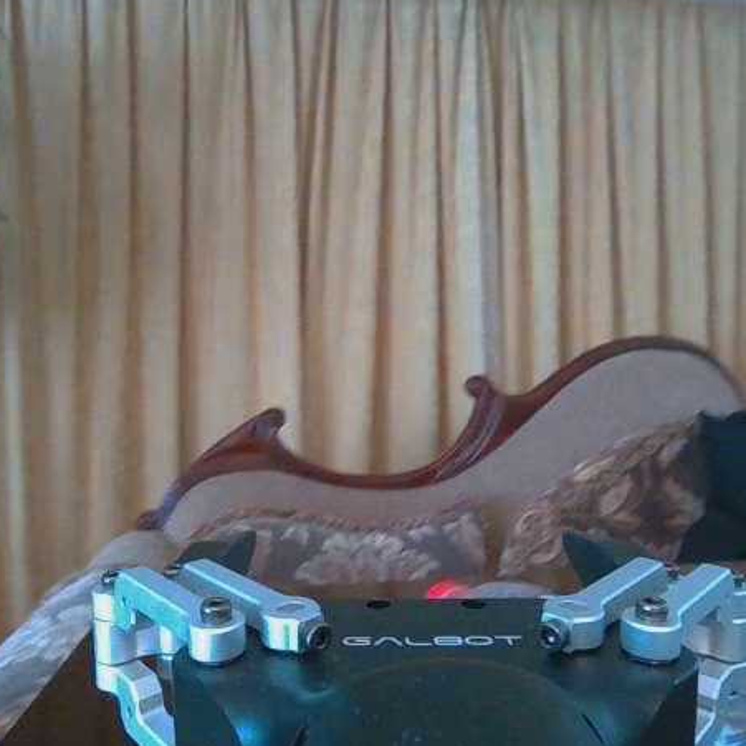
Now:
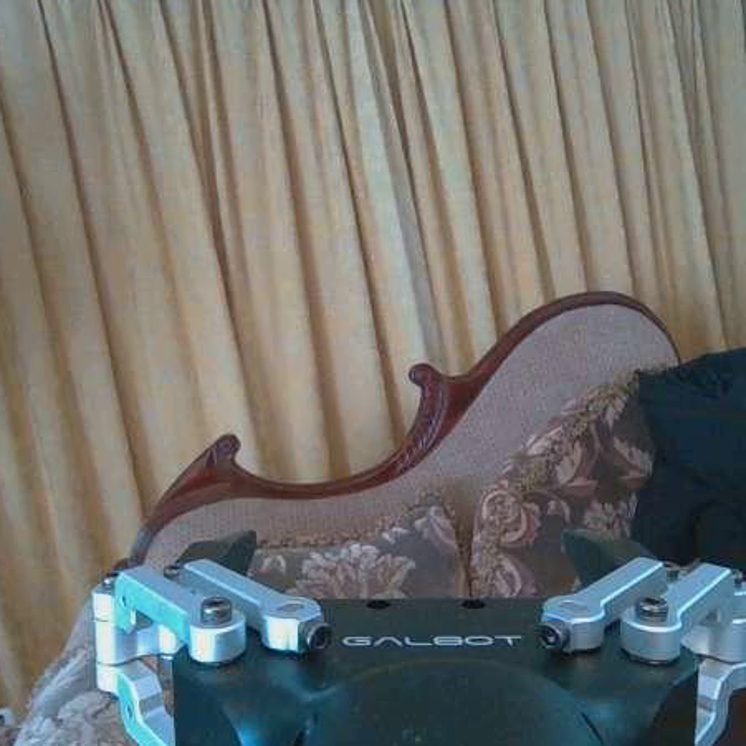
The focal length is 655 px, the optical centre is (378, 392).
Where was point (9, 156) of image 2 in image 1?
[128, 125]
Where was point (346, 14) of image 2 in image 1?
[463, 43]
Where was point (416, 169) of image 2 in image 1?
[505, 199]
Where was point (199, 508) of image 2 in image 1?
[234, 473]
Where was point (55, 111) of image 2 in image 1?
[178, 92]
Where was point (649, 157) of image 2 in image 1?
[743, 227]
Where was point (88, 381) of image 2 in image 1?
[155, 344]
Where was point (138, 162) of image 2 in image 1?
[242, 150]
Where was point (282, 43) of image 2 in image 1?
[397, 63]
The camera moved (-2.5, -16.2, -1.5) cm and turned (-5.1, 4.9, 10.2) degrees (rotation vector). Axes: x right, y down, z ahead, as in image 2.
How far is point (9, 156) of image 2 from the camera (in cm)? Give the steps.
Same point in image 1: (128, 125)
Lens distortion: small
With the camera's turn undone = (128, 125) rotated by (5.1, -4.9, -10.2) degrees = (-3, 100)
Shift in y = 100 - 156 = -56 px
Pixels from centre = 100 - 392 = -292 px
Depth = (focal length * move down - pixels from centre * move ahead) / shift = (655 * (-16.2) - (-292) * (-1.5)) / (-56) = (-10611 - 438) / (-56) = -11049 / (-56) = 197.3 cm
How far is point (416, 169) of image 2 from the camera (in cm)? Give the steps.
Same point in image 1: (505, 199)
Lens distortion: small
With the camera's turn undone = (505, 199) rotated by (5.1, -4.9, -10.2) degrees = (409, 121)
Shift in y = 121 - 169 = -48 px
Pixels from centre = 121 - 392 = -271 px
Depth = (focal length * move down - pixels from centre * move ahead) / shift = (655 * (-16.2) - (-271) * (-1.5)) / (-48) = (-10611 - 406.5) / (-48) = -11017.5 / (-48) = 229.5 cm
